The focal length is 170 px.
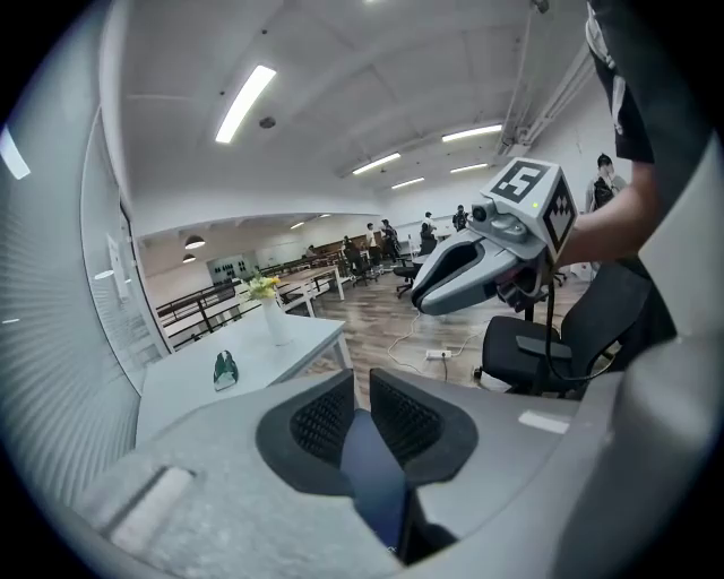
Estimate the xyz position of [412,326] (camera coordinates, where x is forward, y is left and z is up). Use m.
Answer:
(2.017, -0.633, -0.488)

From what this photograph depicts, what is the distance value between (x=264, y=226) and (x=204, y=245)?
72.11 inches

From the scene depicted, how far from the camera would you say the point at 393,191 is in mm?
5782

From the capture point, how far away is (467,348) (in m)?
1.369

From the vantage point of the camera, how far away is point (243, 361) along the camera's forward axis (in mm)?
639

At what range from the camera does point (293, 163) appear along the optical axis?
3.509 metres

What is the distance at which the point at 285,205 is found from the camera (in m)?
3.435

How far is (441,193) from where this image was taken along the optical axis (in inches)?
200.66

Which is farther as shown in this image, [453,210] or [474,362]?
[453,210]

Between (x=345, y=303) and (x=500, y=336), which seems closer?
(x=500, y=336)

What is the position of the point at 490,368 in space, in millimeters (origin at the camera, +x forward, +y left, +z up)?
(646, -612, -386)

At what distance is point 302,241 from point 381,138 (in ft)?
12.935

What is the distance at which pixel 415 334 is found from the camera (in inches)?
72.51

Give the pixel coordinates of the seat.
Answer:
[529,360]

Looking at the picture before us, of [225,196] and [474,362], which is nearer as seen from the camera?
[474,362]

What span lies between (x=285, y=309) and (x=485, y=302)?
362.5cm

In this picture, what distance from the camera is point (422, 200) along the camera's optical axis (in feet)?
17.875

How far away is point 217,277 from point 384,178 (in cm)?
620.9
